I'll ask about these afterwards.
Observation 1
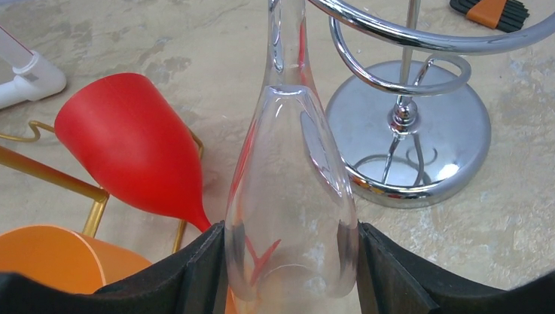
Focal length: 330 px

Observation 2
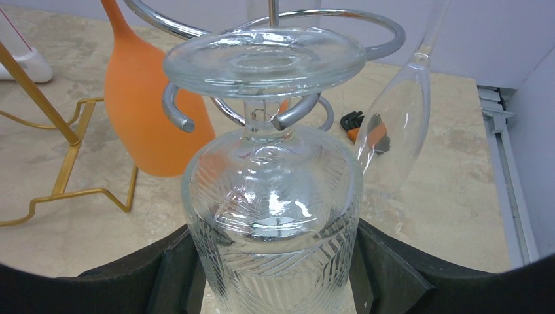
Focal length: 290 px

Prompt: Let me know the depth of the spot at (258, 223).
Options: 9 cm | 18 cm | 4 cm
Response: 9 cm

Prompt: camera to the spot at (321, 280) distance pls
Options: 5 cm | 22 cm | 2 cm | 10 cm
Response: 10 cm

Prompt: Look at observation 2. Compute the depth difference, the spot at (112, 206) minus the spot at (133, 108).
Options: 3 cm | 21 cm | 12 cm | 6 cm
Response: 12 cm

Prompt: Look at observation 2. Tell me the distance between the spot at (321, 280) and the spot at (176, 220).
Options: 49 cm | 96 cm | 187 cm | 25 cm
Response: 25 cm

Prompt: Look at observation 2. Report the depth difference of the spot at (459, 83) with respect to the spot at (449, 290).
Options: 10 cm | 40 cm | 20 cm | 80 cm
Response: 40 cm

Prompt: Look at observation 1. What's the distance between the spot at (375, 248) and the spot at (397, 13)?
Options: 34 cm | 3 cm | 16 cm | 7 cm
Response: 34 cm

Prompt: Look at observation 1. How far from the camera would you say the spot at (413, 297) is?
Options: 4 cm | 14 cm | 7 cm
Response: 7 cm

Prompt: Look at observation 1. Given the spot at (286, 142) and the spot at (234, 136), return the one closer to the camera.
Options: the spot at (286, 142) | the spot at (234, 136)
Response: the spot at (286, 142)

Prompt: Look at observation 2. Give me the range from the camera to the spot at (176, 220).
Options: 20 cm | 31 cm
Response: 31 cm

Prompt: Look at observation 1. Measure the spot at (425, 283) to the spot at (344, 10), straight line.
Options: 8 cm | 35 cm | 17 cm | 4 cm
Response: 8 cm

